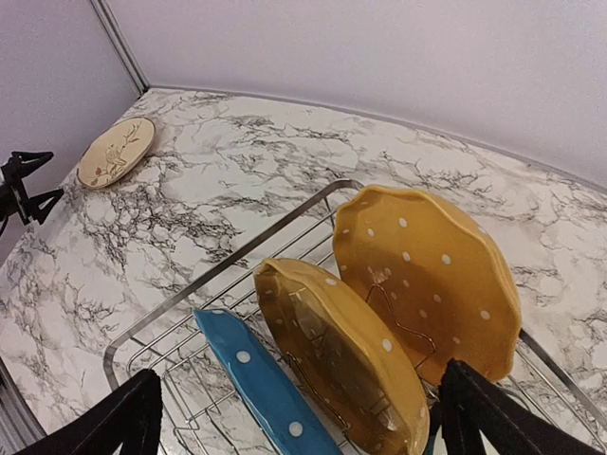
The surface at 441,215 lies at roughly 19.3cm from the camera.
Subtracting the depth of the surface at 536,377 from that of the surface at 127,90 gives 51.6cm.
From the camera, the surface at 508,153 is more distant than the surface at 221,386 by 10.0cm.
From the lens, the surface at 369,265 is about 30.1cm away.
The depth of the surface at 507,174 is 41.3cm.
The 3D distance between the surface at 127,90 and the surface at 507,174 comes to 92.0cm.
